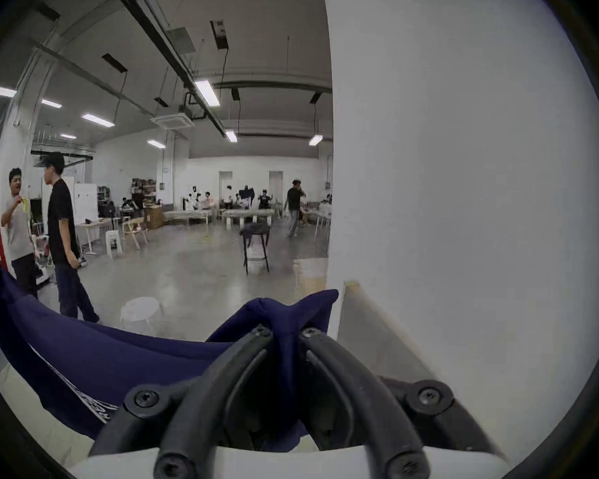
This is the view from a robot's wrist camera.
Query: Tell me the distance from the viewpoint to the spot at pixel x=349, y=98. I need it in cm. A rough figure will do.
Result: 80cm
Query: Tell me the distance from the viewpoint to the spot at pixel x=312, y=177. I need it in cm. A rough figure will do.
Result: 706cm
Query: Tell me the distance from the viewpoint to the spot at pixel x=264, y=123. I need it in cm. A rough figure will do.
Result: 676cm
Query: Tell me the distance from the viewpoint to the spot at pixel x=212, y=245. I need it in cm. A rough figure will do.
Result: 414cm
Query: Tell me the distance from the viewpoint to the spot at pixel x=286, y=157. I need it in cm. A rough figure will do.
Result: 684cm
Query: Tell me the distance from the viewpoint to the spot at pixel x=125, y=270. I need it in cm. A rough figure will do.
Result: 242cm
